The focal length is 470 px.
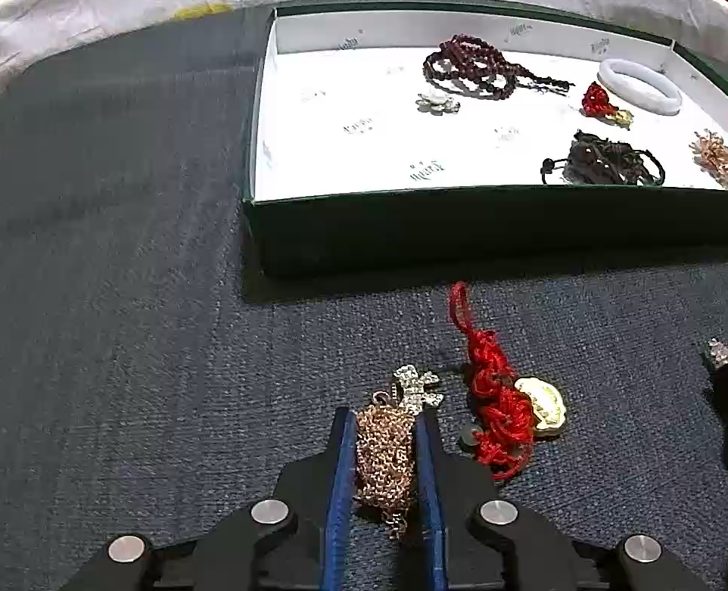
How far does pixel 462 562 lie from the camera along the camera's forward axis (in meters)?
0.065

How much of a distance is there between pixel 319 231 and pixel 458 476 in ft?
0.289

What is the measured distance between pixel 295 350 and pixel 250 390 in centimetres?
1.9

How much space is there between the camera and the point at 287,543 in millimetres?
70

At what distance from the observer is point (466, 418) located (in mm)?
131

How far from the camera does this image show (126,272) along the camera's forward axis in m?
0.165

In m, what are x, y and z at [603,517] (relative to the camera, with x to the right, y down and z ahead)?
(0.068, 0.064, 0.110)

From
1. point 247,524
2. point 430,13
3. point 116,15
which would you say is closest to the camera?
point 247,524

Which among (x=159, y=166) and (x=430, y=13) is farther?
(x=430, y=13)

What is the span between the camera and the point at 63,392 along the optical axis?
0.133 m

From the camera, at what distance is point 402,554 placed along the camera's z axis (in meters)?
0.107

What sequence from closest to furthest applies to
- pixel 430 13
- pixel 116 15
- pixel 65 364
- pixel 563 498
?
pixel 563 498
pixel 65 364
pixel 430 13
pixel 116 15

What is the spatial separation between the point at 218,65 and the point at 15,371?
236mm

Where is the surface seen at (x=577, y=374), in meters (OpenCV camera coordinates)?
(0.070, 0.026, 0.140)

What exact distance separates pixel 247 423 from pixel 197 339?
3.5cm

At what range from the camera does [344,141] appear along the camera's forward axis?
214 mm

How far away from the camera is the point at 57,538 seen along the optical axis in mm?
102

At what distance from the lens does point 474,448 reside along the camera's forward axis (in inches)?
4.84

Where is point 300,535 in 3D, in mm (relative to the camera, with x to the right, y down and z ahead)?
(-11, 41, 72)

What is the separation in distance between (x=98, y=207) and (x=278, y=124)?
9.8 centimetres

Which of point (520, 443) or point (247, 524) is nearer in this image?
point (247, 524)

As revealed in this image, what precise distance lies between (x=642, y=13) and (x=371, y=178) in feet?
1.848

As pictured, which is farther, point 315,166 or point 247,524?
point 315,166
